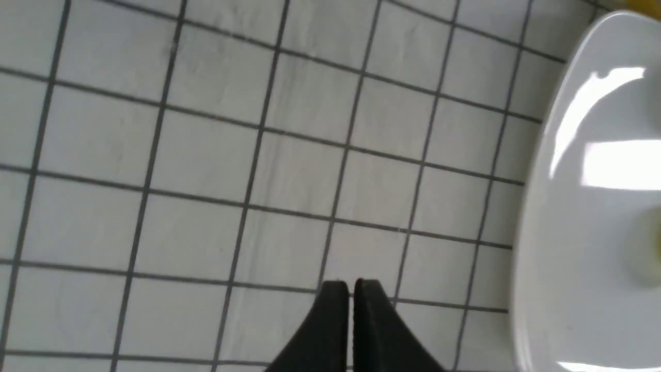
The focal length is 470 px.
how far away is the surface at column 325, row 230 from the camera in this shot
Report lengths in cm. 26 cm
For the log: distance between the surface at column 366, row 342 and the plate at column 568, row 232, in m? 0.25 m
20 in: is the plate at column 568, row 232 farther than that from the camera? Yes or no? no
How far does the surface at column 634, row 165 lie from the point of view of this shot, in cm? 31 cm
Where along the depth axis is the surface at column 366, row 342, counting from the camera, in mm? 89 mm
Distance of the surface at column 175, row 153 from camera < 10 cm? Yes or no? no
